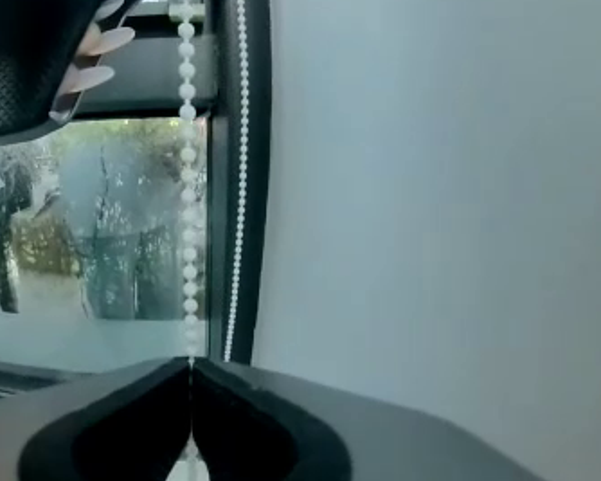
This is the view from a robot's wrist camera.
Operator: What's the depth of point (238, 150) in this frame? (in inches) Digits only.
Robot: 7.9
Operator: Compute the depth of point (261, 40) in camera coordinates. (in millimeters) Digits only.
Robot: 178
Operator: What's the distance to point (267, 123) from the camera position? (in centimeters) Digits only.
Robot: 20.1
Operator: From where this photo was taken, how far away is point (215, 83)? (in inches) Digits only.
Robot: 8.7
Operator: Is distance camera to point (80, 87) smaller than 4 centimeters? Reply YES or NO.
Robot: NO.
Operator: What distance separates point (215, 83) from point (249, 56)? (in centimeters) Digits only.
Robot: 6.1
